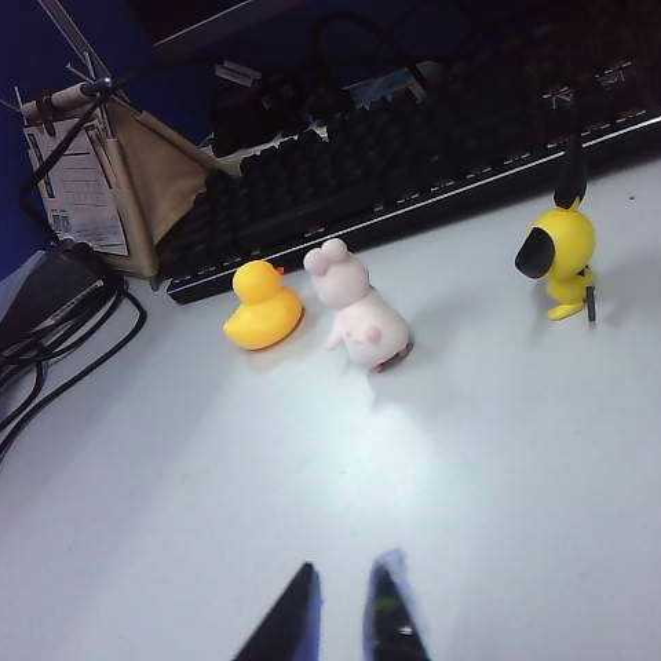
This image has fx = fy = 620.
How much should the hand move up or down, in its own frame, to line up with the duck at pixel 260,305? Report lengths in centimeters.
Down: 10 centimeters
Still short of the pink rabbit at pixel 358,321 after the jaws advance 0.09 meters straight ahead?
Yep
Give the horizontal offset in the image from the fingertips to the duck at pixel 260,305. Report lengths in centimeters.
Left: 8 centimeters
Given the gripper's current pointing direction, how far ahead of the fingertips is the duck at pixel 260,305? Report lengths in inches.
~10 inches
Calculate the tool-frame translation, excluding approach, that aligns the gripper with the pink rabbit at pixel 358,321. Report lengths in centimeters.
Left: 2 centimeters, then down: 8 centimeters
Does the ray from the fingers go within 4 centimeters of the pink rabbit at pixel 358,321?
Nope
